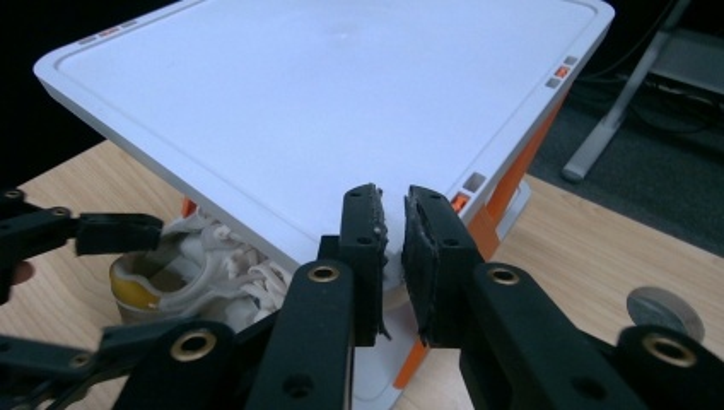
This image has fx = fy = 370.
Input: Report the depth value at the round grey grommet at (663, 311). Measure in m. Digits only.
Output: 0.278
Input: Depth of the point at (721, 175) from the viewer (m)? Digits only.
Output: 1.248
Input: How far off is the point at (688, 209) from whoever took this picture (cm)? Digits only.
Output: 115.6
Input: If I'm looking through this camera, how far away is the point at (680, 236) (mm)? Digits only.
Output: 1090
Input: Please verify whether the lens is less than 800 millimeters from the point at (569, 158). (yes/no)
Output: No
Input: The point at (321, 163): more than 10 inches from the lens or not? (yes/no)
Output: No
